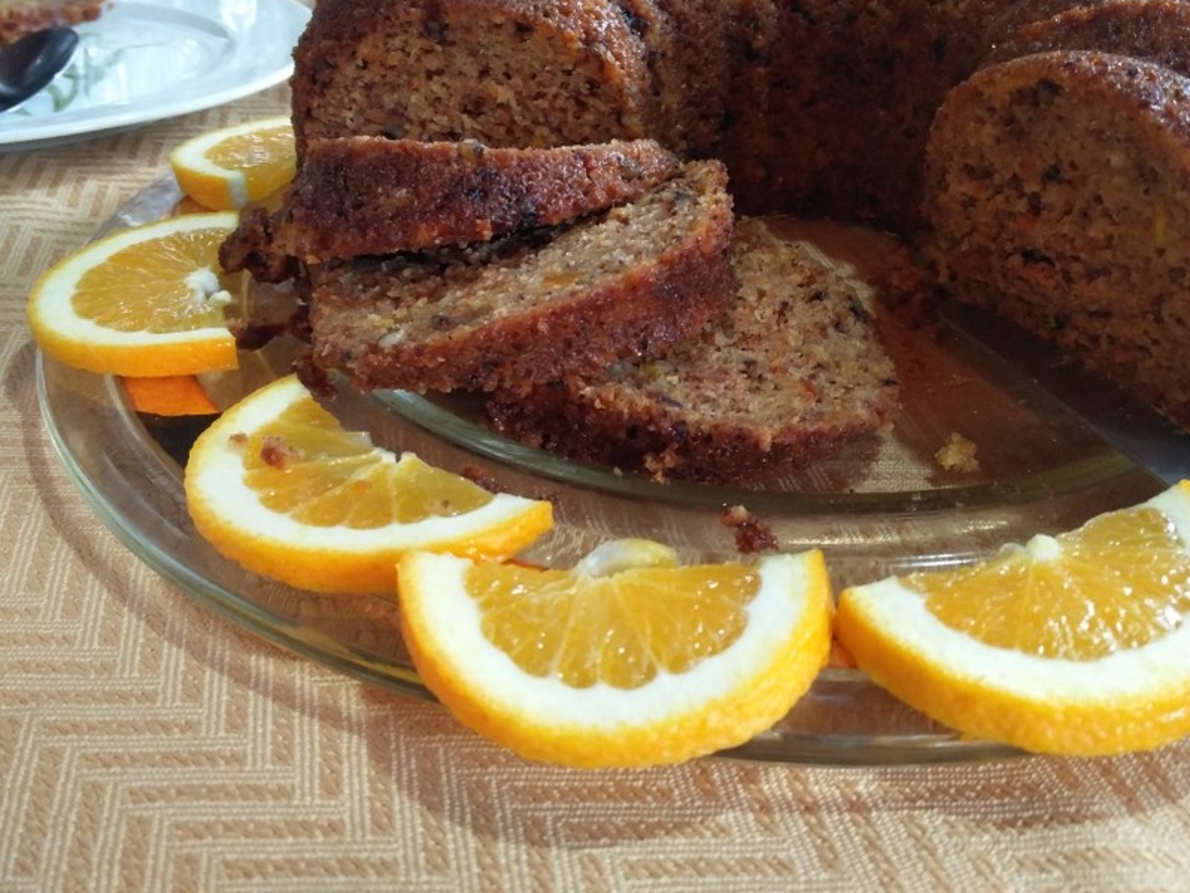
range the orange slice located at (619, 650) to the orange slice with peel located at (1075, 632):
0.078 meters
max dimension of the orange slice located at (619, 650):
0.070 meters
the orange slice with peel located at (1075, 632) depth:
0.335 meters
